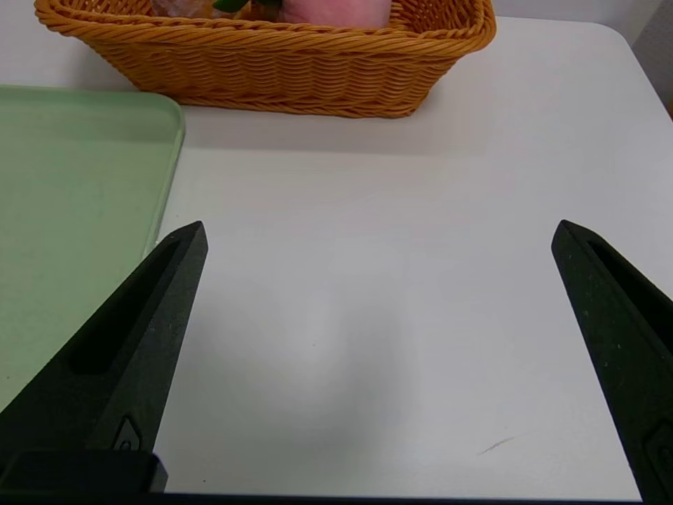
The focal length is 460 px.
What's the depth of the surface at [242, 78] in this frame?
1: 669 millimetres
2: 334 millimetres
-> 2: 334 millimetres
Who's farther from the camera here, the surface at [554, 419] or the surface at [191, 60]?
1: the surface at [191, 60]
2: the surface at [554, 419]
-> 1: the surface at [191, 60]
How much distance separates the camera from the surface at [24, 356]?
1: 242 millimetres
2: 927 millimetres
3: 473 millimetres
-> 1: 242 millimetres
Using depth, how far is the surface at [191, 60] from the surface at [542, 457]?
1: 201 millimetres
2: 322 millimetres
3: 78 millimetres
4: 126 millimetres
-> 2: 322 millimetres
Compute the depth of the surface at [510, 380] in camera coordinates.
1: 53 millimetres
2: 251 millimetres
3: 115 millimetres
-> 2: 251 millimetres
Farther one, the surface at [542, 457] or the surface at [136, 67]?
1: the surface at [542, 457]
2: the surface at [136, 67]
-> 2: the surface at [136, 67]
